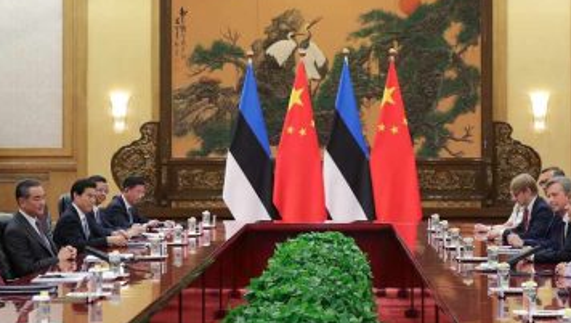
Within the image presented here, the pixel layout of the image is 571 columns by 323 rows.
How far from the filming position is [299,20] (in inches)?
580

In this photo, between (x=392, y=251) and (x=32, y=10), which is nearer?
(x=392, y=251)

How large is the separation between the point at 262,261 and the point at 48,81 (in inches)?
208

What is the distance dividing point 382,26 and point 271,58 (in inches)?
54.4

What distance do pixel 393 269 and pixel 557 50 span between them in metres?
5.16

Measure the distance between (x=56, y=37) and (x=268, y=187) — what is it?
416 cm

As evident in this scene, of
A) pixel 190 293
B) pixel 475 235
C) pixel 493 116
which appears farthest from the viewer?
pixel 493 116

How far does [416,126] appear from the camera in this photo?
14629 millimetres

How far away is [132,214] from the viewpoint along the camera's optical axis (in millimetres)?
11002

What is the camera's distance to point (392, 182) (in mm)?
12171

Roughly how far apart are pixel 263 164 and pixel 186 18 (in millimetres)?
3330

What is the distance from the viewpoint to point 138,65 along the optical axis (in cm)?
1480

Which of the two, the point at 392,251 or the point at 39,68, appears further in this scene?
the point at 39,68

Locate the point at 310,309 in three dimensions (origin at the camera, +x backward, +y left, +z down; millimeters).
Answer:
(-3902, -79, 466)

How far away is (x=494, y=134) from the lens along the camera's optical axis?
14538 millimetres

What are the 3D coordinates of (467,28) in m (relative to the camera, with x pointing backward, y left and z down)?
(-14.60, -2.18, -1.59)

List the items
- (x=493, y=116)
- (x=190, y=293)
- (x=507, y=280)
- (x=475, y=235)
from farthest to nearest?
(x=493, y=116) → (x=475, y=235) → (x=190, y=293) → (x=507, y=280)

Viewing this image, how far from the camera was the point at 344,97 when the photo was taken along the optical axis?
1222 centimetres

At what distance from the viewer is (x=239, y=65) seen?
1472cm

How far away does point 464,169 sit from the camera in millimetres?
14509

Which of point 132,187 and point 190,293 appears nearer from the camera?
point 190,293

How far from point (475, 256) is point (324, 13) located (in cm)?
743

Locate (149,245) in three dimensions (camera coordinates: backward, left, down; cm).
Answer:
(-795, 87, 53)
